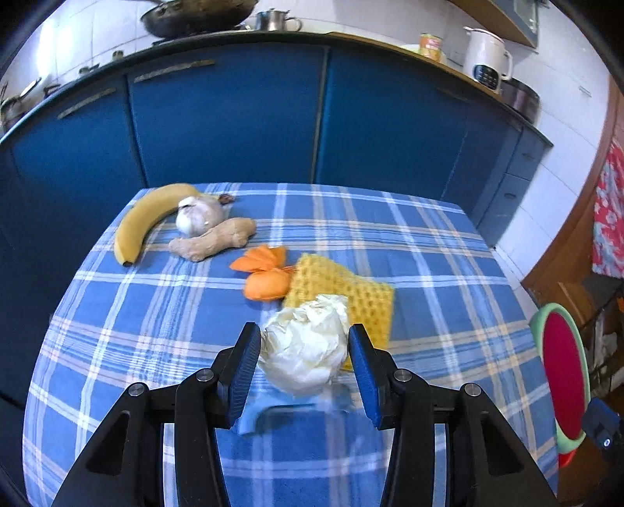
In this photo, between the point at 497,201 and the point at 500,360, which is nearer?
the point at 500,360

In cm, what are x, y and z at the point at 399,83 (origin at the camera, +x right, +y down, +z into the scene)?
(20.8, -41.1, 39.6)

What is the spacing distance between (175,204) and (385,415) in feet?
1.01

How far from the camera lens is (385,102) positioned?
429 millimetres

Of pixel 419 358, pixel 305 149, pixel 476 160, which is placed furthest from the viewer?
pixel 476 160

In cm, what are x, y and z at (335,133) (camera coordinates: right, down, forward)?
(6.4, -29.1, 46.8)

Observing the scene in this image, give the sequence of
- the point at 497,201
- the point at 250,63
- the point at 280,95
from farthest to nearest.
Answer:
the point at 497,201 > the point at 280,95 > the point at 250,63

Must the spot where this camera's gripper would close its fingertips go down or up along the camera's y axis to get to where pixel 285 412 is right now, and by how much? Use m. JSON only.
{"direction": "down", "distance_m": 0.063}

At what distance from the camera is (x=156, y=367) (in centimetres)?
14.8

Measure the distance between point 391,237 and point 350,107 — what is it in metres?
0.34

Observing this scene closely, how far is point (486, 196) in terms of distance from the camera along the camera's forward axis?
2.573 feet

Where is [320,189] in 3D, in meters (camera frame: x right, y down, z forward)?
(0.019, -0.109, 0.329)

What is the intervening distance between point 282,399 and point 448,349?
14.7cm

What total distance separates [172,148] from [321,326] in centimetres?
46.6

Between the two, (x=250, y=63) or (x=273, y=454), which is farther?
(x=250, y=63)

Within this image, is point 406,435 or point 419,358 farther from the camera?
point 419,358

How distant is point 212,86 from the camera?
324mm

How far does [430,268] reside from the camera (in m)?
0.24

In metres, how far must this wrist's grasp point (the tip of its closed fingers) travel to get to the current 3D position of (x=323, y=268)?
0.06

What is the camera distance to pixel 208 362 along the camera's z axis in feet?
0.52

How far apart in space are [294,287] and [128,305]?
6.41 inches

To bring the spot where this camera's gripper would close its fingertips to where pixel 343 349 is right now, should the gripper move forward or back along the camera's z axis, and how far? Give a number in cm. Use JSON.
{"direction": "back", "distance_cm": 1.9}

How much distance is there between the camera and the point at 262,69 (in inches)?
12.85

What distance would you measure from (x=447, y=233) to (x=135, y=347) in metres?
0.38

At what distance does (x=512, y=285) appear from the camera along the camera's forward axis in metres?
0.99

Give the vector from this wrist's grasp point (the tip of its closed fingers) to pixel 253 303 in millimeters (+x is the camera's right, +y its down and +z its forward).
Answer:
(-45, -4, 68)

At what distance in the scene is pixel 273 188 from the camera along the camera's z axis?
322 millimetres
